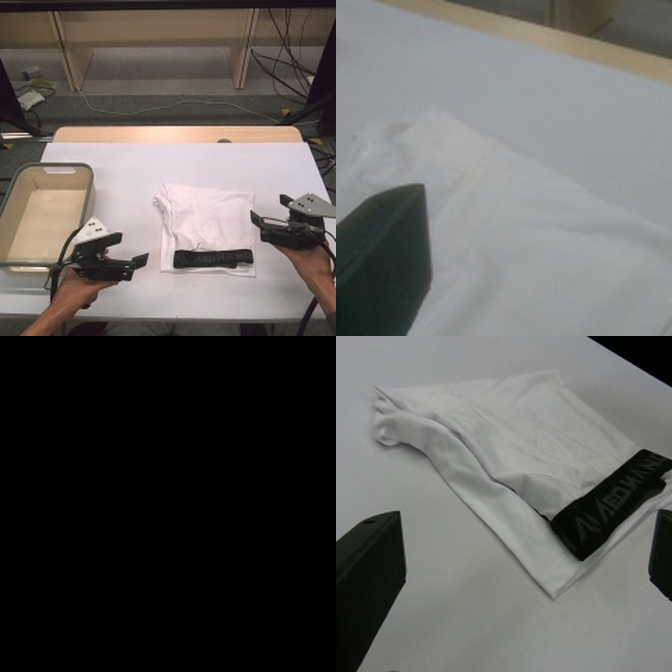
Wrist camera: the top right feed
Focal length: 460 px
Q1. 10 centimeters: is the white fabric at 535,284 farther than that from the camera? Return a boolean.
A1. True

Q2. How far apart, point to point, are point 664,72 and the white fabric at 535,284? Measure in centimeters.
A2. 31.9 centimeters.

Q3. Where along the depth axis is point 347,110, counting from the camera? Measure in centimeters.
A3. 40.1 centimeters.

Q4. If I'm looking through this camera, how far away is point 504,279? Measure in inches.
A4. 10.1 inches.

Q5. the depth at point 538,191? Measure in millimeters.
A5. 313 millimeters.

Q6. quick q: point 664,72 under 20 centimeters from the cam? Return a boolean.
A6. False

